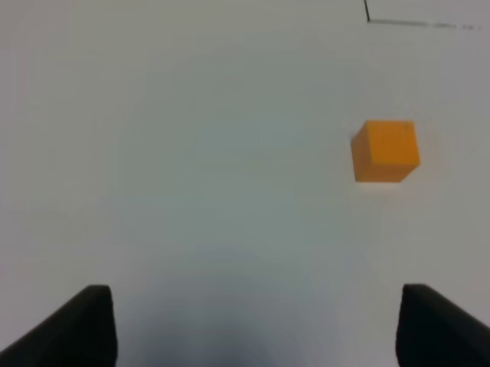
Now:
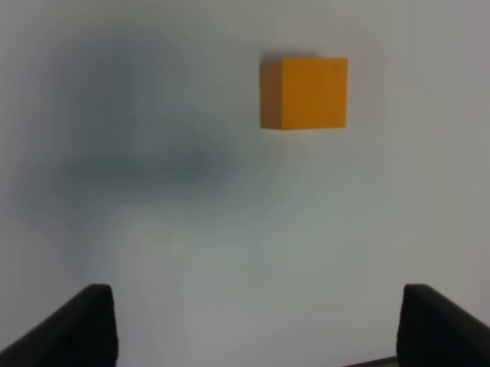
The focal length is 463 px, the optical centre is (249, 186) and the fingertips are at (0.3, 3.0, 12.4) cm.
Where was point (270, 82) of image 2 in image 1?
[359, 144]
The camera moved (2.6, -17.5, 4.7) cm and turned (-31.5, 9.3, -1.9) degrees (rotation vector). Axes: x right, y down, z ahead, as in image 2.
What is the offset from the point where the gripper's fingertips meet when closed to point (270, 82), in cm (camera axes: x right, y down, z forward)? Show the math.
Match in image 1: (359, 144)
Lens distortion: small
Without the rotation = (359, 144) rotated by (31.5, -9.3, 1.9) degrees = (303, -150)
Parallax in y = -150 - 82 = -232 px
Pixels from centre = -150 - 186 = -336 px
Depth = (focal length * move down - pixels from centre * move ahead) / parallax = (463 * (-17.5) - (-336) * 4.7) / (-232) = (-8102.5 - (-1579.2)) / (-232) = -6523.3 / (-232) = 28.1 cm
Right of the camera = (x - centre x) * depth / focal length = (270 - 249) * 28.1 / 463 = 1.3 cm
Down from the camera = (y - centre y) * depth / focal length = (82 - 186) * 28.1 / 463 = -6.3 cm
From the fingertips = (right, down, depth) - fingertips = (1.3, -6.3, 28.1) - (0.3, 3.0, 12.4) = (1.0, -9.3, 15.7) cm
Between the fingers? no
